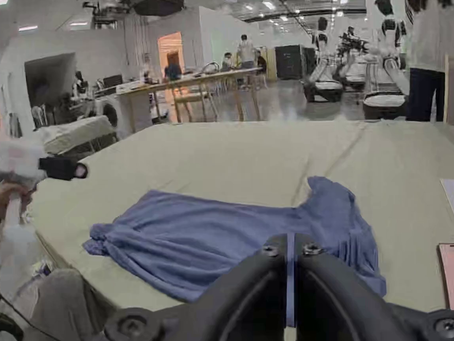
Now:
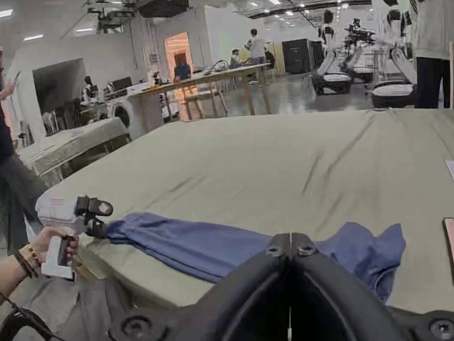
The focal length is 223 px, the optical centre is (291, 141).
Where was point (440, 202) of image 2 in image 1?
[434, 224]
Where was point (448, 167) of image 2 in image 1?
[443, 186]
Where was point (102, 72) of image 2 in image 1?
[93, 68]
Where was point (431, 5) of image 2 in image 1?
[427, 16]
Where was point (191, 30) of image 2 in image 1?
[184, 31]
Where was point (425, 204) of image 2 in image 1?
[419, 225]
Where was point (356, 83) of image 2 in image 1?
[348, 92]
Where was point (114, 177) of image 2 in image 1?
[96, 180]
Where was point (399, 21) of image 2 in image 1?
[394, 30]
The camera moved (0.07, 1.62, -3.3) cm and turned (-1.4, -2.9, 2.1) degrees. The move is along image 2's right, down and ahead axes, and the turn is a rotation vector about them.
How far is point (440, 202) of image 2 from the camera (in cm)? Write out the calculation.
In image 1: (434, 224)
Lens distortion: too large to triangulate
Estimated depth: about 42.1 cm
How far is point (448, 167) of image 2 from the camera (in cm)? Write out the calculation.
In image 1: (443, 186)
Lens distortion: too large to triangulate
Estimated depth: about 52.8 cm
